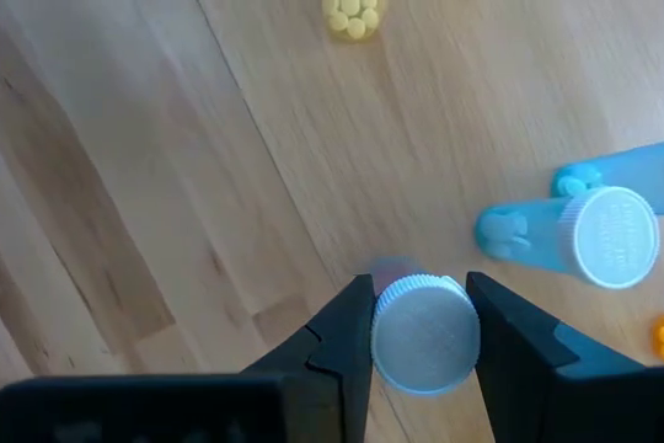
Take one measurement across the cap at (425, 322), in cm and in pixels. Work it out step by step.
Physical size ≈ 2.7 cm
Edge pixels: (425, 275), (425, 394)
Size in the image = 394 - 275 = 119 px
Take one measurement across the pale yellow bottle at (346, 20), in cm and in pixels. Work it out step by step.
Physical size ≈ 2.0 cm
Edge pixels: (325, 20), (381, 20)
Size in the image = 381 - 325 = 56 px
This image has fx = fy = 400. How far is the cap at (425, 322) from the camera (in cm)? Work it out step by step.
Distance from the camera = focal length · physical size / size in the image = 400 · 2.7 / 119 = 9.1 cm
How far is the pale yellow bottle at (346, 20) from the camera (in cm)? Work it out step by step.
Distance from the camera = focal length · physical size / size in the image = 400 · 2.0 / 56 = 14.3 cm
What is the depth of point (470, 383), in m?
0.157
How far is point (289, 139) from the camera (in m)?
0.141
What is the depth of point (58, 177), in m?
0.252
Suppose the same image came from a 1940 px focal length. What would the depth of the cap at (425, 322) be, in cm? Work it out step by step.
Distance from the camera = focal length · physical size / size in the image = 1940 · 2.7 / 119 = 44.0 cm
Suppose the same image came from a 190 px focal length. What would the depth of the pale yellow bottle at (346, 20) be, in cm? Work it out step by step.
Distance from the camera = focal length · physical size / size in the image = 190 · 2.0 / 56 = 6.8 cm
